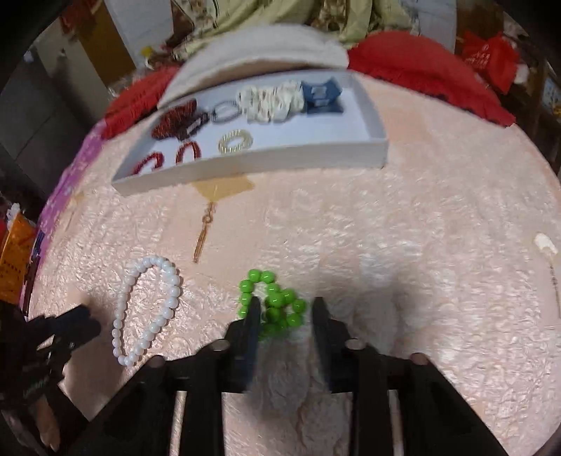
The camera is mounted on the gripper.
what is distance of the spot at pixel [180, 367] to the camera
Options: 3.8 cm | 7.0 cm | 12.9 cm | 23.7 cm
7.0 cm
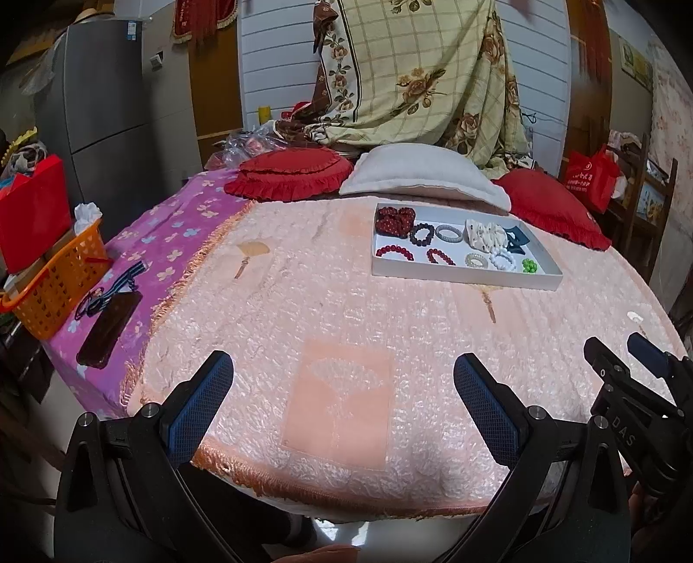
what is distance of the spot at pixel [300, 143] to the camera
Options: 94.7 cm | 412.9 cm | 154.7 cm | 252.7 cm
94.7 cm
